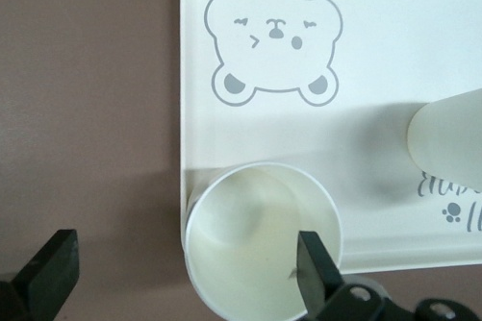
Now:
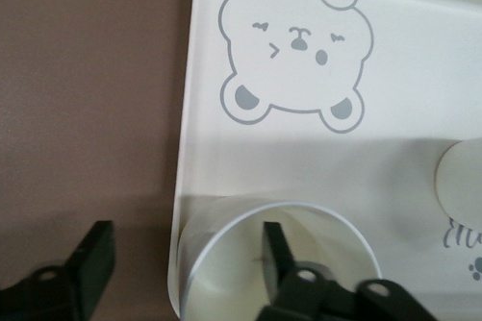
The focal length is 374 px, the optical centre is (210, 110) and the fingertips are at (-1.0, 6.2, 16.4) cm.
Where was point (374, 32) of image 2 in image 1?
[343, 15]
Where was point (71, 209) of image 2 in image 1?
[98, 187]
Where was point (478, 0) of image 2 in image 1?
out of view
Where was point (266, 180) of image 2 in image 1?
[258, 151]
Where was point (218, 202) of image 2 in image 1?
[216, 172]
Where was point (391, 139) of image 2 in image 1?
[364, 107]
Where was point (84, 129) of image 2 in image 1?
[102, 122]
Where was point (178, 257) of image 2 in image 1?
[187, 218]
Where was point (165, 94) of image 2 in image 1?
[166, 87]
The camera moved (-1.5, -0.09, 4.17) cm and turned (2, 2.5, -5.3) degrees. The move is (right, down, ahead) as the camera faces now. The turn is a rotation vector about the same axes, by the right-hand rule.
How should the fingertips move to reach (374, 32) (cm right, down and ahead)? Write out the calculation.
Same point in image 1: (343, 15)
Lens distortion: small
Without the rotation = (343, 15) rotated by (-2, -2.5, 5.3) degrees = (331, 42)
Parallax in x = 331 - 374 = -43 px
Pixels from centre = 331 - 210 = 121 px
Depth = (focal length * move right - pixels from centre * move ahead) / parallax = (374 * (-1.5) - 121 * 4.17) / (-43) = (-561 - 504.57) / (-43) = -1065.57 / (-43) = 24.8 cm
Right of the camera = (x - centre x) * depth / focal length = (374 - 210) * 24.8 / 374 = 10.9 cm
Down from the camera = (y - centre y) * depth / focal length = (32 - 110) * 24.8 / 374 = -5.2 cm
From the fingertips = (right, down, depth) - fingertips = (10.9, -5.2, 24.8) - (-1.0, 6.2, 16.4) = (11.9, -11.4, 8.4) cm
Is that point where the fingertips would close? no
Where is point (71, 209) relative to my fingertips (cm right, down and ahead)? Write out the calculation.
Same point in image 1: (98, 187)
Lens distortion: small
Without the rotation = (98, 187) rotated by (-2, -2.5, 5.3) degrees = (72, 190)
Parallax in y = 190 - 209 = -19 px
Pixels from centre = 190 - 110 = 80 px
Depth = (focal length * move down - pixels from centre * move ahead) / parallax = (374 * (-0.09) - 80 * 4.17) / (-19) = (-33.66 - 333.6) / (-19) = -367.26 / (-19) = 19.3 cm
Right of the camera = (x - centre x) * depth / focal length = (71 - 210) * 19.3 / 374 = -7.2 cm
Down from the camera = (y - centre y) * depth / focal length = (209 - 110) * 19.3 / 374 = 5.1 cm
From the fingertips = (right, down, depth) - fingertips = (-7.2, 5.1, 19.3) - (-1.0, 6.2, 16.4) = (-6.2, -1.1, 2.9) cm
Is that point where the fingertips would close? no
